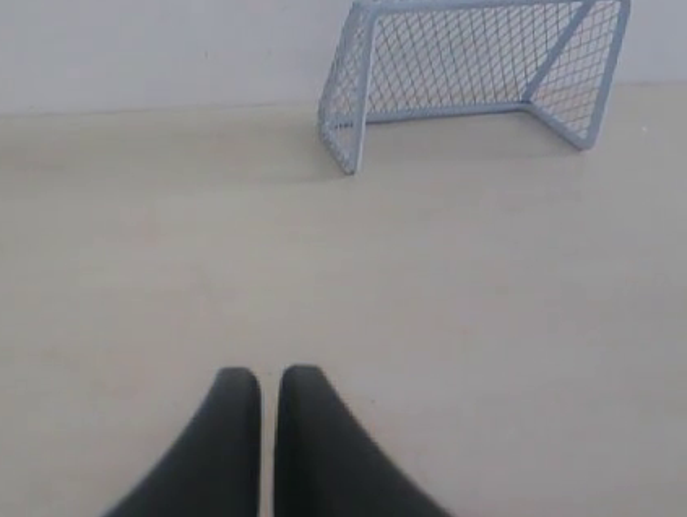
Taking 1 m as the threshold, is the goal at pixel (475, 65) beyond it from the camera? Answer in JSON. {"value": false}
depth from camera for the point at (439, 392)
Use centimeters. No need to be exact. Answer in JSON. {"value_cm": 40}
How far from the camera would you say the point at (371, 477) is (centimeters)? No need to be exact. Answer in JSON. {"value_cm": 8}
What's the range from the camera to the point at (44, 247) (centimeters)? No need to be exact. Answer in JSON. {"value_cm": 48}
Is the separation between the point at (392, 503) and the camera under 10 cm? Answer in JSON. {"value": true}
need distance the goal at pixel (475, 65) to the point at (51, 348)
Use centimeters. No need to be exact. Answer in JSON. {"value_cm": 45}
